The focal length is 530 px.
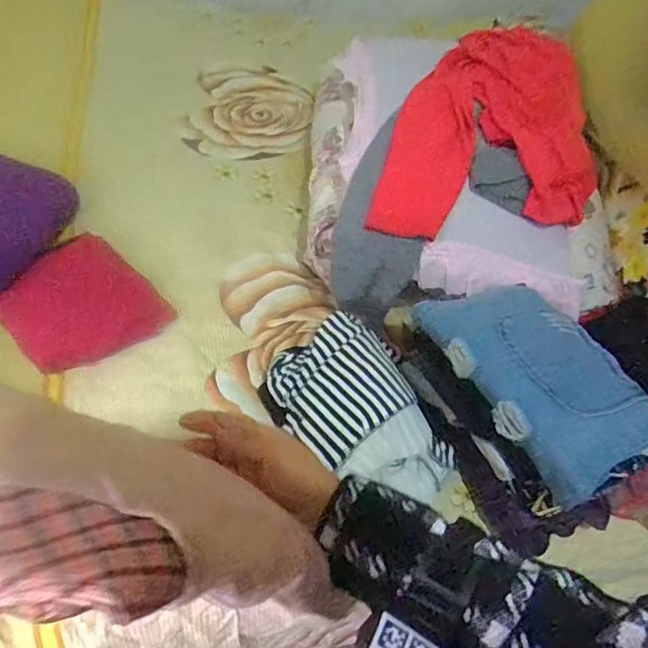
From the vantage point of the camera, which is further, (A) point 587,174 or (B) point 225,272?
(B) point 225,272

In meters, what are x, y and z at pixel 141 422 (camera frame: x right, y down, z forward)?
(-0.227, 0.123, 0.667)

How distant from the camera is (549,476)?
22.18 inches

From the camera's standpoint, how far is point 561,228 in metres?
0.718

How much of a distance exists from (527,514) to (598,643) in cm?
35.0

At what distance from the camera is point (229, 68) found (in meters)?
1.163

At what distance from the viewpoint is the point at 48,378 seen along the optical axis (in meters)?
0.685

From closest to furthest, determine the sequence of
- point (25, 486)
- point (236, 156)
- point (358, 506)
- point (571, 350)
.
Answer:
point (25, 486) → point (358, 506) → point (571, 350) → point (236, 156)

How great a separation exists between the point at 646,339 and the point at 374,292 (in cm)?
37.1

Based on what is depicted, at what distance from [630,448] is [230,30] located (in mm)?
1178

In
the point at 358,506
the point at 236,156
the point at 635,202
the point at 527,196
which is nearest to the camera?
the point at 358,506

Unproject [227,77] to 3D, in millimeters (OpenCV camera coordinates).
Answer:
(-205, -525, 1140)

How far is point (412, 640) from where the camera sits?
0.308 meters

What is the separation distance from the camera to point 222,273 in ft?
2.779

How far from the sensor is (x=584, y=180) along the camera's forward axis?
71.0cm

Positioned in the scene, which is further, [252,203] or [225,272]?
[252,203]

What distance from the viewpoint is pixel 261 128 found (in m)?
1.050

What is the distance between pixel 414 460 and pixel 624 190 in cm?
57.6

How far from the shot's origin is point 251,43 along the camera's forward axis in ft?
3.966

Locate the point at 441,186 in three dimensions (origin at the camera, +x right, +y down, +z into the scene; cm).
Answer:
(15.2, -17.7, 69.1)

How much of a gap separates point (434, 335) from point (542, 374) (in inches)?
4.96

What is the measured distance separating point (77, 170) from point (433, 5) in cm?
94.3

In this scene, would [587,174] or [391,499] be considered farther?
[587,174]
